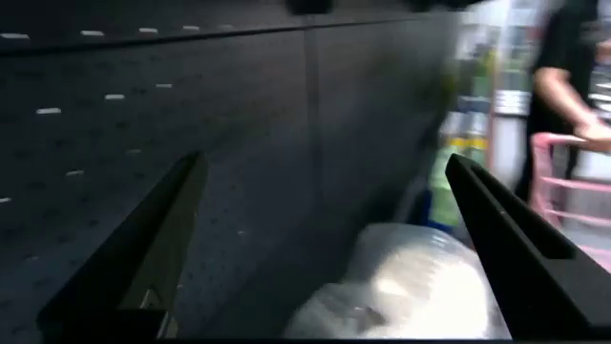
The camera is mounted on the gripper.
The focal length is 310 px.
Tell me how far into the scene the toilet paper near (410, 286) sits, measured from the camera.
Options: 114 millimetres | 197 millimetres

197 millimetres

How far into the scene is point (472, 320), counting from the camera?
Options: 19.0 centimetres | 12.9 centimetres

19.0 centimetres

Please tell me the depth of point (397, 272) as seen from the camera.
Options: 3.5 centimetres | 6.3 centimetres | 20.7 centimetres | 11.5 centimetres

20.7 centimetres

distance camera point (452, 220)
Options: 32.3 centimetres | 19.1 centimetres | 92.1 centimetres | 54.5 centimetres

54.5 centimetres

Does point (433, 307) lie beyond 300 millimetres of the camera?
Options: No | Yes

No

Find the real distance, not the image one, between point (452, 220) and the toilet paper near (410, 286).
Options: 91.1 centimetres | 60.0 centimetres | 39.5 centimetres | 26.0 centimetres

39.5 centimetres

